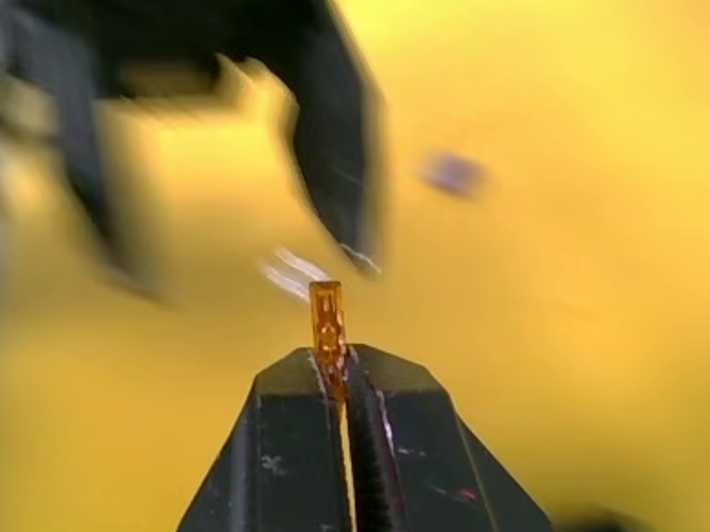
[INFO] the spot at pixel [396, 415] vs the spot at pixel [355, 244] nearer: The spot at pixel [396, 415].
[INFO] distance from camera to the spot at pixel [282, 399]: 8 cm.
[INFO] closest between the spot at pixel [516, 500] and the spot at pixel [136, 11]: The spot at pixel [516, 500].
